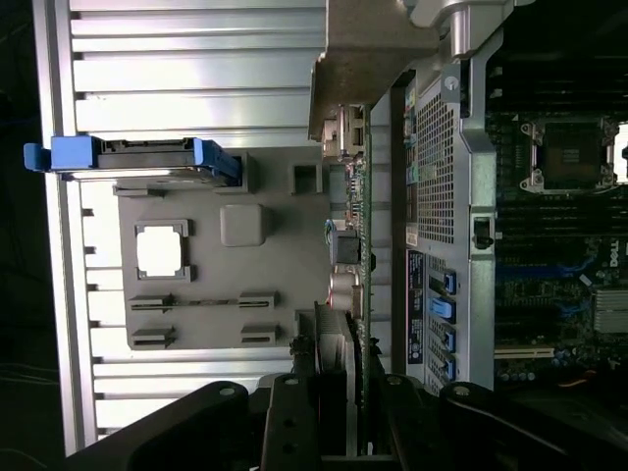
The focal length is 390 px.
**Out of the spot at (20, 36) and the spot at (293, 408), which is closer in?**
I'd say the spot at (293, 408).

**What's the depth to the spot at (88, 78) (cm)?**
The camera is 39.7 cm from the spot at (88, 78).

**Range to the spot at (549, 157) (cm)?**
Its depth is about 38.3 cm.

